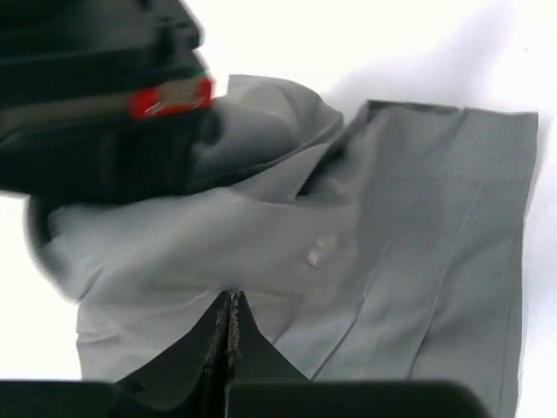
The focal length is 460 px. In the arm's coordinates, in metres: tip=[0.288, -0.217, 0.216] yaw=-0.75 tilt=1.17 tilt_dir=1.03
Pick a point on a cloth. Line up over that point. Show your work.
Cloth: at (369, 237)
Spot straight below the gripper: (361, 331)
Error right in the picture ≈ 0.011 m
Error up in the picture ≈ 0.063 m
Picture right, in the arm's axes = (cos(yaw), sin(yaw)) = (cos(-0.75), sin(-0.75)) = (0.732, -0.682)
Picture up, in the arm's axes = (-sin(yaw), cos(yaw)) = (0.682, 0.732)
Move = error right × picture right + error up × picture up = 0.011 × (0.732, -0.682) + 0.063 × (0.682, 0.732) = (0.051, 0.039) m
New position = tip + move = (0.288, -0.217) + (0.051, 0.039) = (0.339, -0.178) m
Length of the move = √(0.051² + 0.039²) = 0.064 m
Lined up already (within 0.02 m)? 0.064 ≥ 0.02, so no
